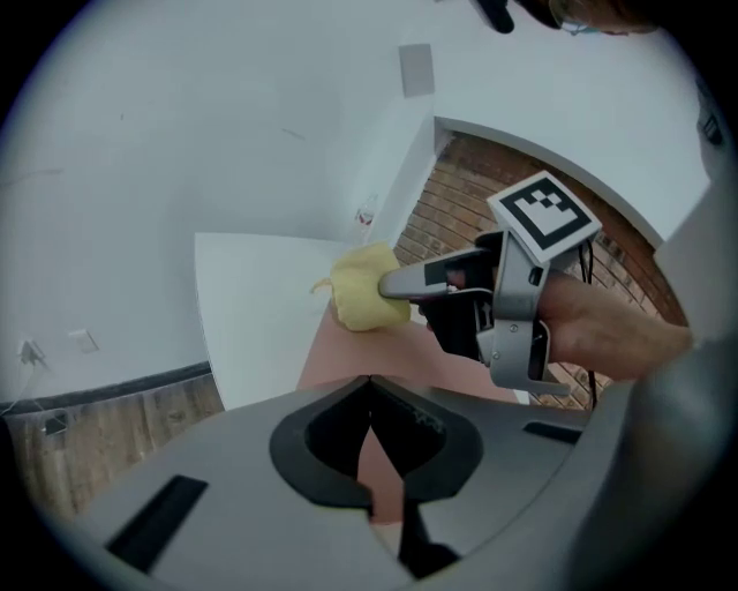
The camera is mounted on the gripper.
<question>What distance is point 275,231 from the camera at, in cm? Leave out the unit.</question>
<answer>53.8</answer>
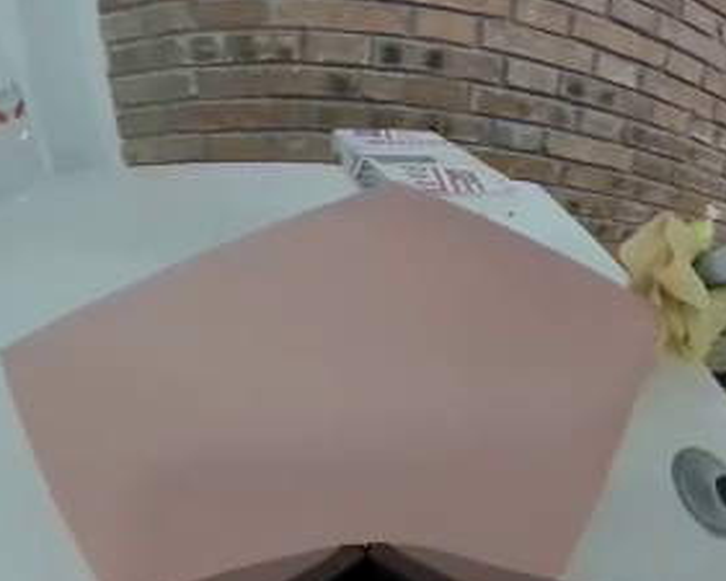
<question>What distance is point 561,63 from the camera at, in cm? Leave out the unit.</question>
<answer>67.4</answer>
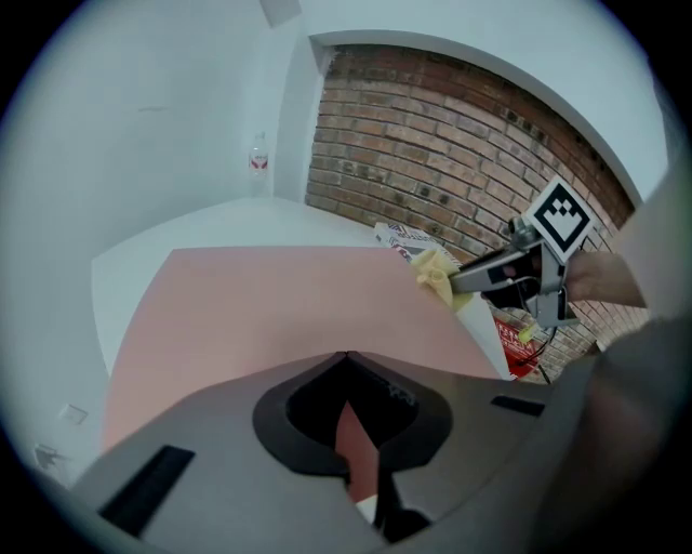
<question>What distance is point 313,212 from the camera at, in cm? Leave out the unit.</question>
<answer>49.2</answer>
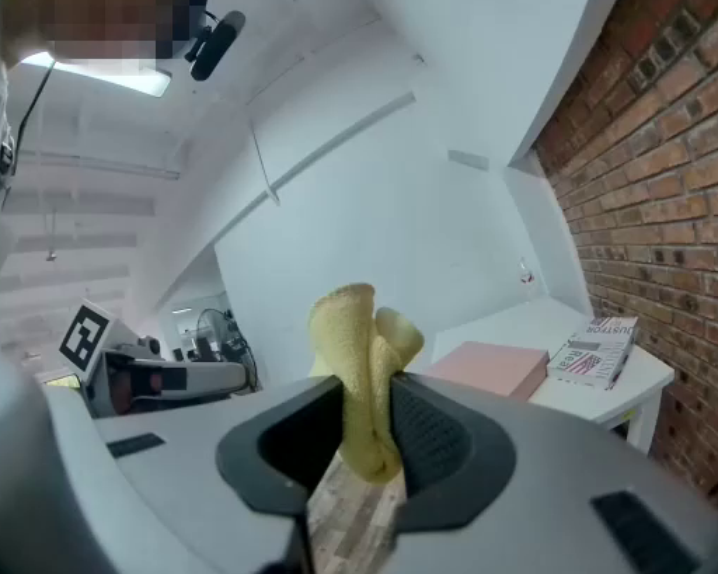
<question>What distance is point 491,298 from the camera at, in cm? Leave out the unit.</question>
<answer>103.6</answer>
